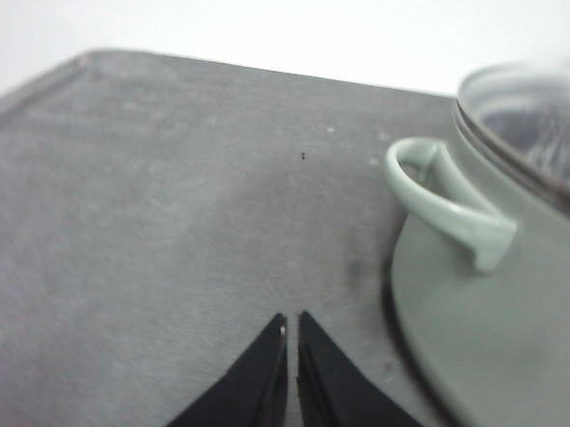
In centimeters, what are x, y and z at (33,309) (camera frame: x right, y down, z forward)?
(-14.9, 5.7, 26.6)

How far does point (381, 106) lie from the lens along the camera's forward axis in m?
0.639

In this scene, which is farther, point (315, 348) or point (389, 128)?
point (389, 128)

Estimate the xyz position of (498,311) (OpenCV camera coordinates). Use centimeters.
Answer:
(9.0, 4.1, 18.3)

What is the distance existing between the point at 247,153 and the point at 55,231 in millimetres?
204

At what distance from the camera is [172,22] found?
68.6 cm

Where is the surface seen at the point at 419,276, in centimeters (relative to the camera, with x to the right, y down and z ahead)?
(7.4, 3.5, 23.9)

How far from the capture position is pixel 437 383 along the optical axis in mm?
234

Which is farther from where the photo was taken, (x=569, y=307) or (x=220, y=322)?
(x=220, y=322)

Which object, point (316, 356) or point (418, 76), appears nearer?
point (316, 356)

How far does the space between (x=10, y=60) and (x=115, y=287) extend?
0.633 metres

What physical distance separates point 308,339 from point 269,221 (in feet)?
0.858

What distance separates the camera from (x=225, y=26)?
2.239 ft

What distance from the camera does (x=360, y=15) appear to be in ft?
2.155

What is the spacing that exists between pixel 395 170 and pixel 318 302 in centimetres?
13.3

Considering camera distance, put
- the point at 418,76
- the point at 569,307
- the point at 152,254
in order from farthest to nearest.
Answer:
the point at 418,76 → the point at 152,254 → the point at 569,307

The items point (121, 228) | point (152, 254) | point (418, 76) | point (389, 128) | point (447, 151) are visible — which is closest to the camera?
point (447, 151)

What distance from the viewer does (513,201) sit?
16.8cm

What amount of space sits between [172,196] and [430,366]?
0.817 feet

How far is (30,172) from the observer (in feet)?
1.269

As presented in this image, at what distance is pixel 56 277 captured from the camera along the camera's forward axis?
0.289 metres

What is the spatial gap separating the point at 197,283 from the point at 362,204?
0.178 meters

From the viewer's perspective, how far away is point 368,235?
36.7 centimetres
